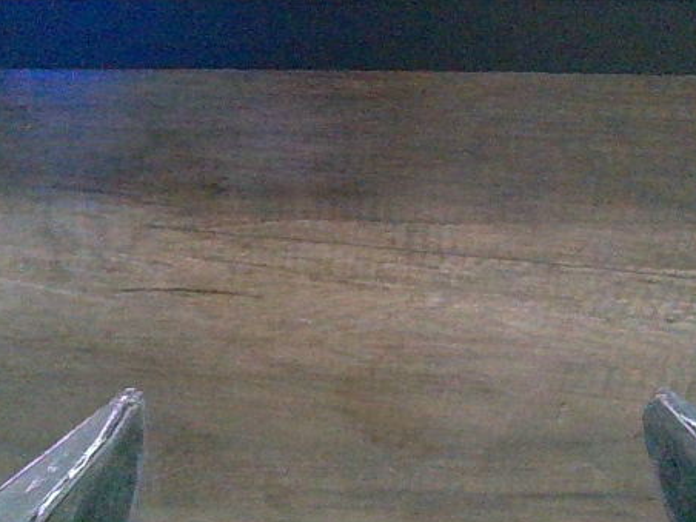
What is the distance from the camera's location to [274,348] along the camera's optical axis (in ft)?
1.093

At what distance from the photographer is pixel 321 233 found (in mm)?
300

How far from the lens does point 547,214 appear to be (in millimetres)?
286

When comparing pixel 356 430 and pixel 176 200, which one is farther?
pixel 356 430

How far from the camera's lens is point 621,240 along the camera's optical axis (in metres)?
0.290

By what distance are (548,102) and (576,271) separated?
8.5 cm

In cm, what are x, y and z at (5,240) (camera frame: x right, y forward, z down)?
(-17.8, 31.4, -1.0)

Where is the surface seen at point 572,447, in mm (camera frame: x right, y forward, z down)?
(129, 350, 107)

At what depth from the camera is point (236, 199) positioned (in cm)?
29.5

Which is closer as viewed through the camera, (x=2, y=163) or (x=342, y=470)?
(x=2, y=163)

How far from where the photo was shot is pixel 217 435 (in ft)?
1.202

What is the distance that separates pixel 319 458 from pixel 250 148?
194 mm

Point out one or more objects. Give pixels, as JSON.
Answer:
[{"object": "dark bar", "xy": [341, 34]}]

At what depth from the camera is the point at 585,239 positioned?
0.953ft

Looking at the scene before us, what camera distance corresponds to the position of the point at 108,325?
333mm

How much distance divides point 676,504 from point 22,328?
1.111 feet

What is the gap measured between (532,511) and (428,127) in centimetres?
25.2

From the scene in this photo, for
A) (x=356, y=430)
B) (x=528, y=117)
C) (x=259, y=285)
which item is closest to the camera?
(x=528, y=117)
